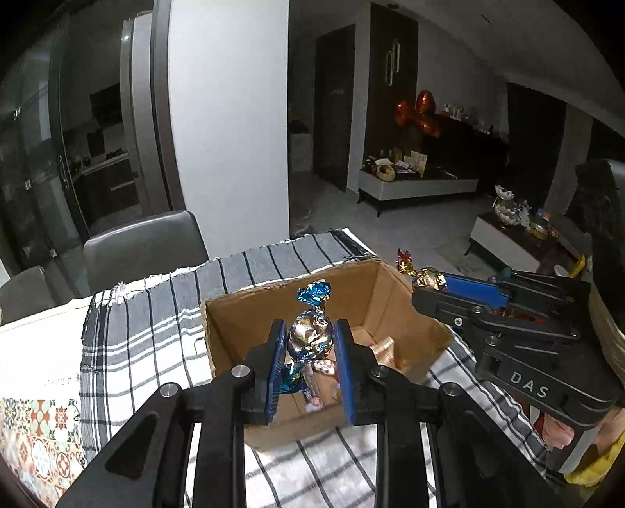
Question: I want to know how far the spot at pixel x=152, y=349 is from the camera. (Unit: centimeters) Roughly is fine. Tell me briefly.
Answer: Maybe 35 cm.

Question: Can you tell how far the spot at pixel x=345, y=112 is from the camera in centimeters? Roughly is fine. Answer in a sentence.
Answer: The depth is 231 cm.

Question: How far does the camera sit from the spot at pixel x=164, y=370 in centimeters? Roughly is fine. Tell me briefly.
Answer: 32 cm or so.

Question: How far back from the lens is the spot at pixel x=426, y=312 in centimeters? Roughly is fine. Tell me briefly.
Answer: About 13 cm from the camera.

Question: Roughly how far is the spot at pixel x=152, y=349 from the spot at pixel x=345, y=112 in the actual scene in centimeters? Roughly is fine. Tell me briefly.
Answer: Approximately 281 cm.

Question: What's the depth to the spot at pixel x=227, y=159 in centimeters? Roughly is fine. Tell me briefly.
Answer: About 110 cm.

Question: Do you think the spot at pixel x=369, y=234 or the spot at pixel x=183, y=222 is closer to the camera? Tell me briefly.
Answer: Closer: the spot at pixel x=183, y=222

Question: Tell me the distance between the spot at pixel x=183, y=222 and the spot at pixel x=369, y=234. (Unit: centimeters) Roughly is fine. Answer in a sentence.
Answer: It comes to 174 cm.

